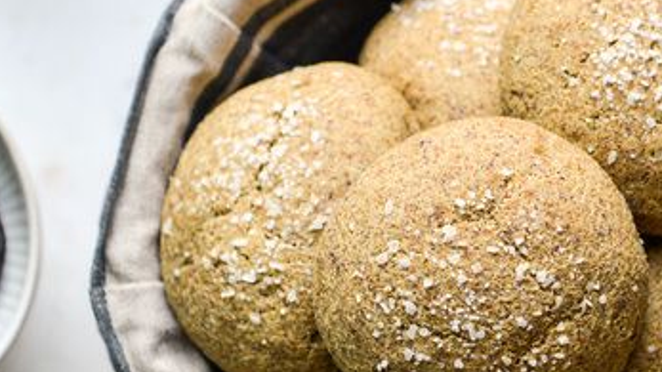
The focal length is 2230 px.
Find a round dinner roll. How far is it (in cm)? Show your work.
Position in the image: (483, 283)
Edge pixels: (323, 329), (636, 233)
Size in pixels = sqrt((636 - 323)^2 + (329 - 233)^2) = 327 px
Actual size: about 8.1 cm
Depth = focal length * actual size / size in pixels = 2230 * 8.1 / 327 = 55.2 cm
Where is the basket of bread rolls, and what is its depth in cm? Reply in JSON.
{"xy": [512, 248], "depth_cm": 54.6}
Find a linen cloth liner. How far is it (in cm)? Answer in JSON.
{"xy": [332, 20], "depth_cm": 63.3}
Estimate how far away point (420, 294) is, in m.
0.547
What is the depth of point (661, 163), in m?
0.565
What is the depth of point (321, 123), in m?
0.587
